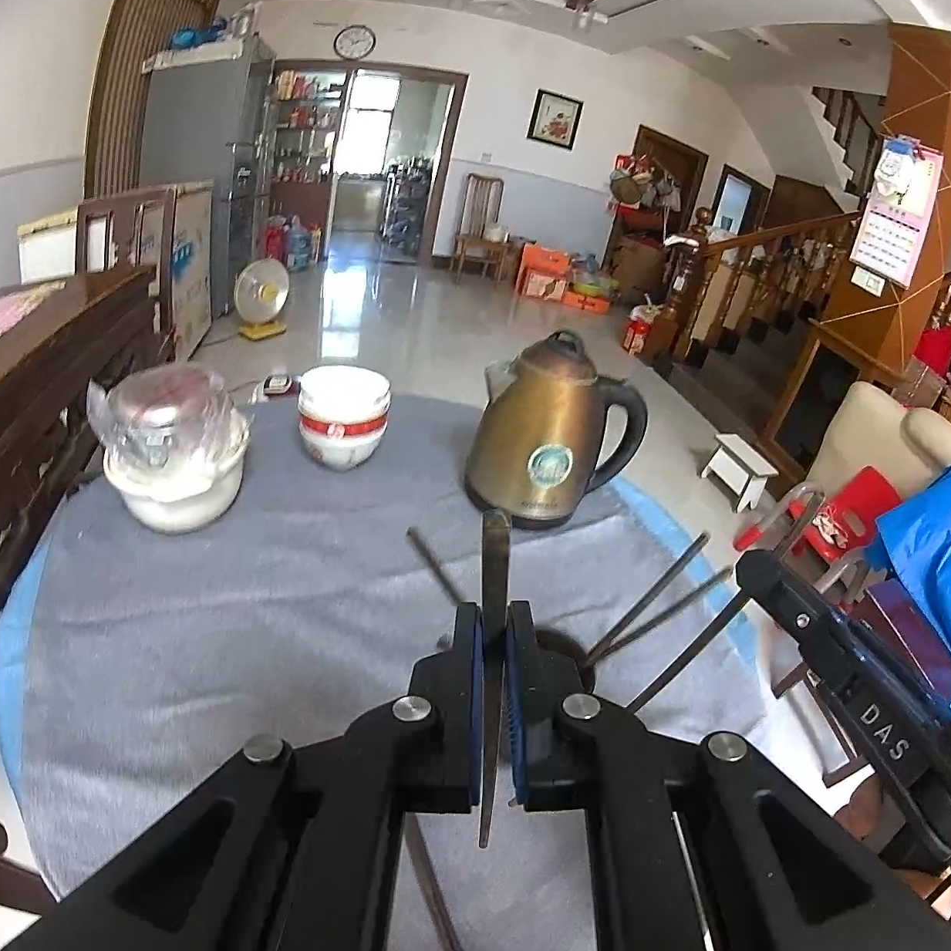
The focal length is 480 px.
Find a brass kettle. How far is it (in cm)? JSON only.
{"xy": [539, 436], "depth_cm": 51.3}
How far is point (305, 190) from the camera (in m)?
3.35
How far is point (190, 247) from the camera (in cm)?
164.8
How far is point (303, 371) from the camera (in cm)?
208.2
